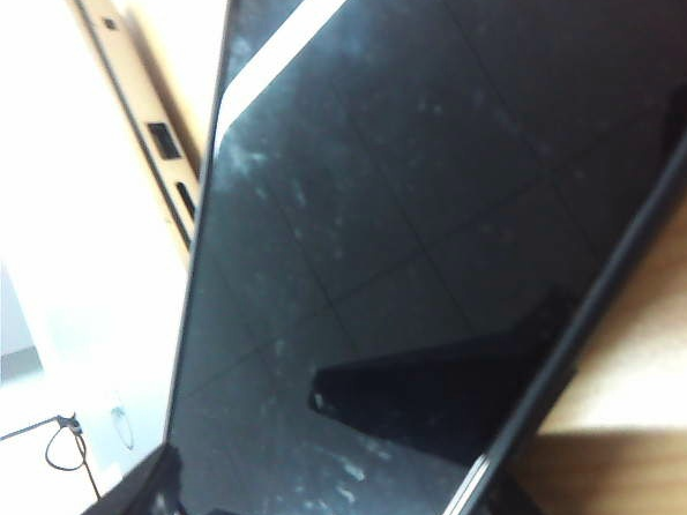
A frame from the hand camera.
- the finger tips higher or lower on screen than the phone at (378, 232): lower
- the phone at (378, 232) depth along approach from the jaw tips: 15 mm
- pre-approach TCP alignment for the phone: 9 mm to the right / 40 mm up
